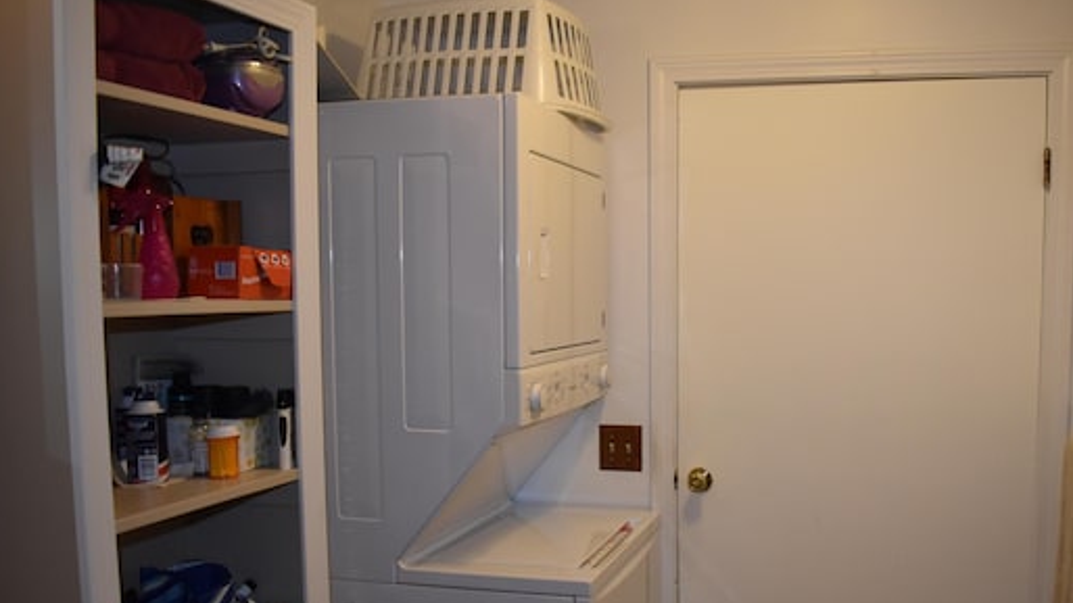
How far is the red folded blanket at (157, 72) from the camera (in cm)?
150.5
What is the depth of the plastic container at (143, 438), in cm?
157.8
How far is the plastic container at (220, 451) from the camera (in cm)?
165.9
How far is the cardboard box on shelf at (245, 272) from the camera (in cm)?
162.1
